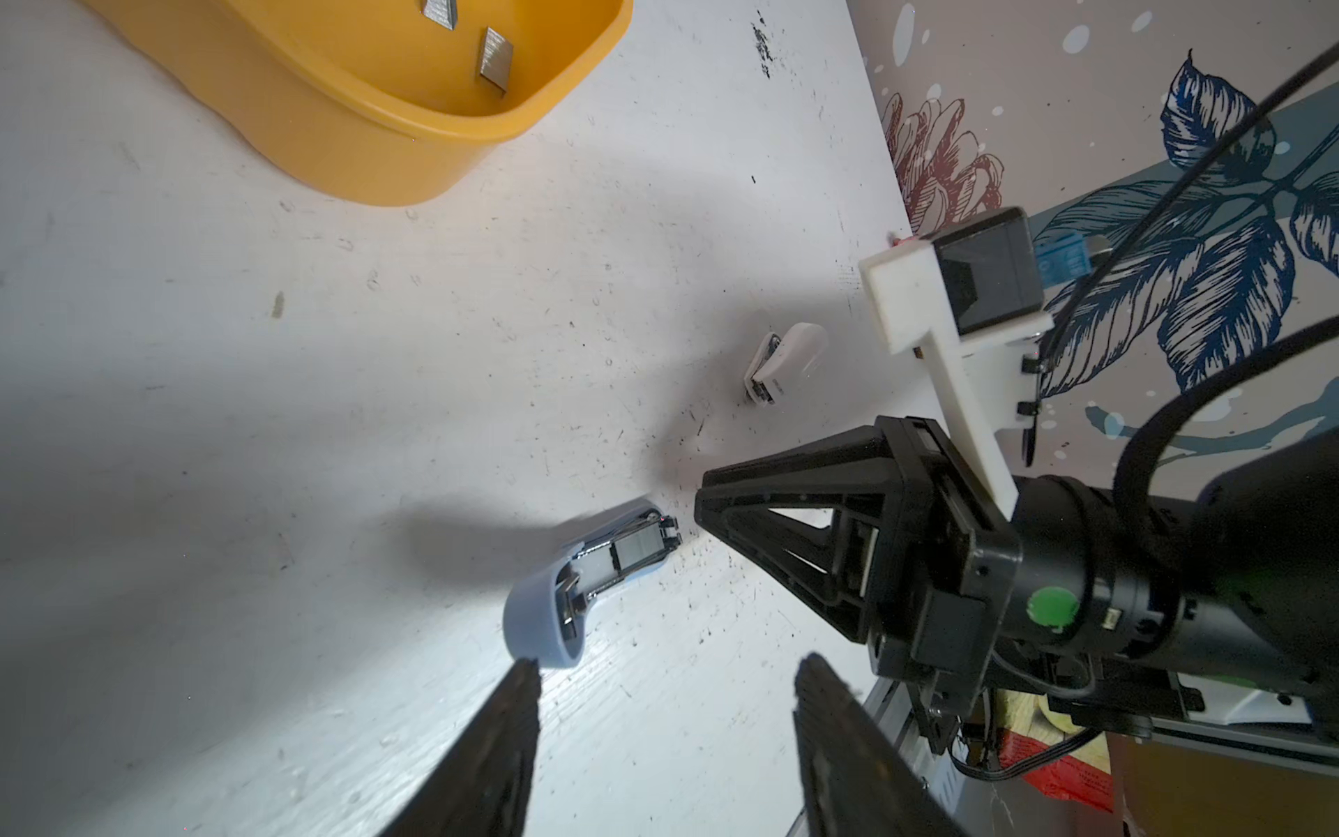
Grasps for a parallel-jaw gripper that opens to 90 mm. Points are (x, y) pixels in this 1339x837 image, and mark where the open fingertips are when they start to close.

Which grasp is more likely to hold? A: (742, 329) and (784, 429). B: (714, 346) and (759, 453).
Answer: A

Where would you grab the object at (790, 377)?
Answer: [[746, 334], [790, 407]]

